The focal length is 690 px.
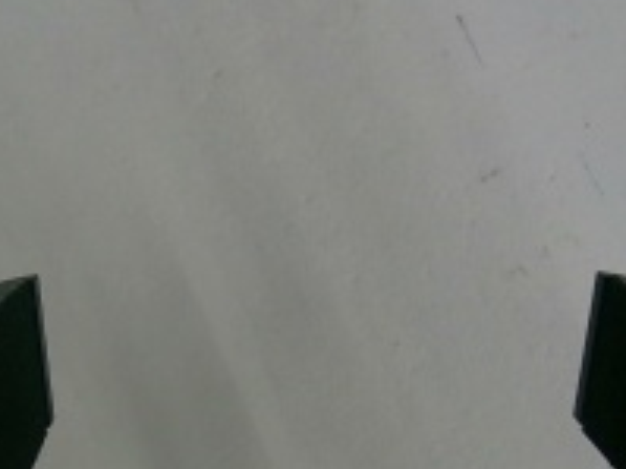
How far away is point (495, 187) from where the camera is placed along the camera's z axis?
199 mm

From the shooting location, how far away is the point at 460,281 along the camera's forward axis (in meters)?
0.193

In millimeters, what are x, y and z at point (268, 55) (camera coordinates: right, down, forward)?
(-13, -49, 189)

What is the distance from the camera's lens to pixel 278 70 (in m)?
0.189

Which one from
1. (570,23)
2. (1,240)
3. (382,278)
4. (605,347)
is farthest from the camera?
(570,23)

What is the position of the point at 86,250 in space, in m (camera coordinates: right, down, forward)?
(-0.059, 0.004, 0.172)

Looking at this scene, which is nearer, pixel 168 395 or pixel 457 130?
pixel 168 395

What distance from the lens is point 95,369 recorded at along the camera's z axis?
16.9cm

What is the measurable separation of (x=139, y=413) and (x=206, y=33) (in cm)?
10.3

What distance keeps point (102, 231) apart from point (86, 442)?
54 mm

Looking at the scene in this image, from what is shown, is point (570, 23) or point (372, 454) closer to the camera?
point (372, 454)

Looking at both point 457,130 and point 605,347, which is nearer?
point 605,347

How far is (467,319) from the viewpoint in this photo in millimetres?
192

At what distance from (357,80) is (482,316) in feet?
0.242

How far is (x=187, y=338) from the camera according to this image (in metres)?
0.175

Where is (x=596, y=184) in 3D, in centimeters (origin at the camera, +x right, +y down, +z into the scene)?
(8.0, -1.4, 20.6)

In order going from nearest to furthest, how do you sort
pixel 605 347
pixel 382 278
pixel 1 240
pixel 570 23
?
pixel 605 347 → pixel 1 240 → pixel 382 278 → pixel 570 23

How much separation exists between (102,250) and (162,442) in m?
0.052

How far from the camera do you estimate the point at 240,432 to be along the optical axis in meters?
0.175

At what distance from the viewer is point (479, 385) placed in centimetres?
19.1

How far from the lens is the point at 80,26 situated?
179 millimetres

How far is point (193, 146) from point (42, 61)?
0.045 metres

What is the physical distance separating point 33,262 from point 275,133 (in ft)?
0.238
